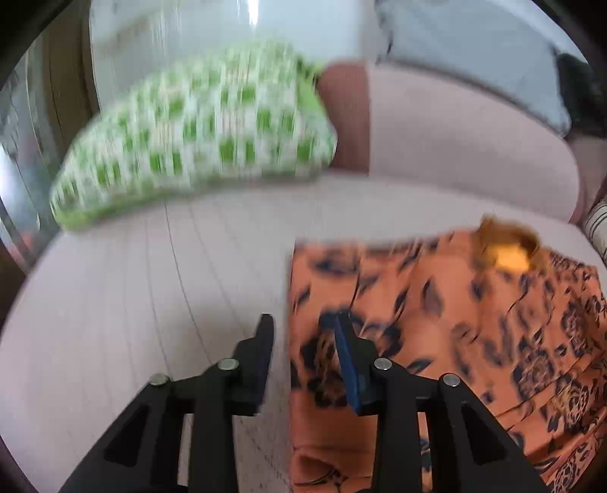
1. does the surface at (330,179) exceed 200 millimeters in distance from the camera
Yes
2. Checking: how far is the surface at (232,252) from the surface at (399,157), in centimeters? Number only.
31.8
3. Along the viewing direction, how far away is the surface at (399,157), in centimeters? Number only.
35.1
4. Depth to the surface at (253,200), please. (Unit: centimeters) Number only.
29.7
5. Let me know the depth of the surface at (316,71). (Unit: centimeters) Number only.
38.7
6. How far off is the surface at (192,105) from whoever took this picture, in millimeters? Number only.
229
